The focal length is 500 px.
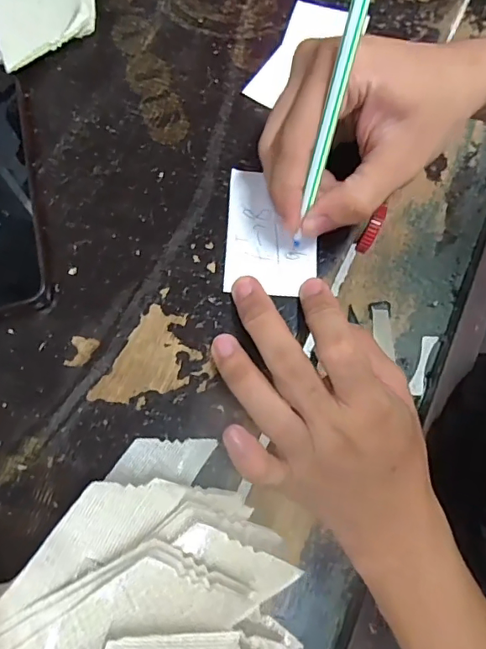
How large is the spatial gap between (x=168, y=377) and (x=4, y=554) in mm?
104

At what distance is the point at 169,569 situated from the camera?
0.174 metres

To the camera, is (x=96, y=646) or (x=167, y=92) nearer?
(x=96, y=646)

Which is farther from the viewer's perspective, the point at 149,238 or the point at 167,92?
the point at 167,92

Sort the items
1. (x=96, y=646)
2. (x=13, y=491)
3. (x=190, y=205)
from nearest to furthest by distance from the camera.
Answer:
1. (x=96, y=646)
2. (x=13, y=491)
3. (x=190, y=205)

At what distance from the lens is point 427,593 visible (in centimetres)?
29.2

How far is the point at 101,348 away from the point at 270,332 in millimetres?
86

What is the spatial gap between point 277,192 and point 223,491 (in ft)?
0.459

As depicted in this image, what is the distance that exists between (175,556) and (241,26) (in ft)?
1.061

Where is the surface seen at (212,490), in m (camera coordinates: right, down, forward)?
(-0.014, 0.071, 0.220)

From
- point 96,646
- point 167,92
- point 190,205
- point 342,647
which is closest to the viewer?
point 96,646

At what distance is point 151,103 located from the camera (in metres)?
0.305

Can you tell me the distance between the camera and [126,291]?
259mm

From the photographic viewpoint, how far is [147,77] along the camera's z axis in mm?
313

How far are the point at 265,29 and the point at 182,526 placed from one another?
31.1 cm

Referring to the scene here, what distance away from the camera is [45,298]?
0.257m

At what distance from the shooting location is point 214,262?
0.876ft

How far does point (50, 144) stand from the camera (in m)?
0.291

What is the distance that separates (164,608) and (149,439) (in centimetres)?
7.9

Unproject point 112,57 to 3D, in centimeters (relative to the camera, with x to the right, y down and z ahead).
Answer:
(-8.8, -18.0, 31.8)

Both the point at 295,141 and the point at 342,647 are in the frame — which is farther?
the point at 342,647

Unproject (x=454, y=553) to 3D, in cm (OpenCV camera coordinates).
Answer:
(11.5, 12.5, 29.5)

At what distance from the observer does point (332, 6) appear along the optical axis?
0.336m
